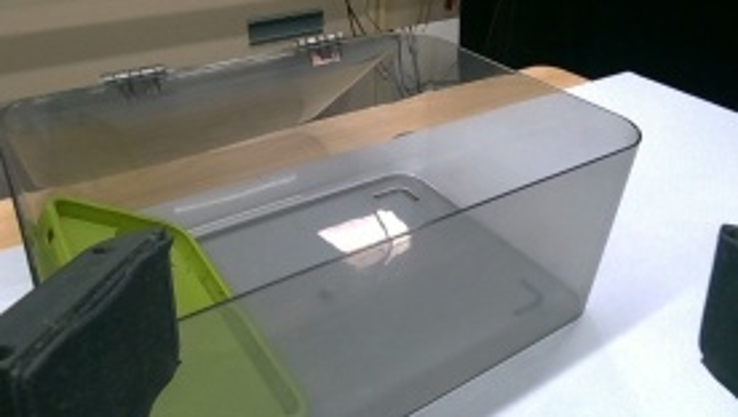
Input: distance point x=9, y=225 and the case at x=209, y=348
Output: approx. 11.6 inches
Input: Guess how far point x=616, y=314 is from the lens.
Output: approx. 11.4 inches
Input: Tell me if point x=530, y=220 is nearer to the camera than 6 inches. Yes or no?
Output: no
Input: Estimate the distance between the camera and point x=9, y=225.
Output: approx. 14.8 inches
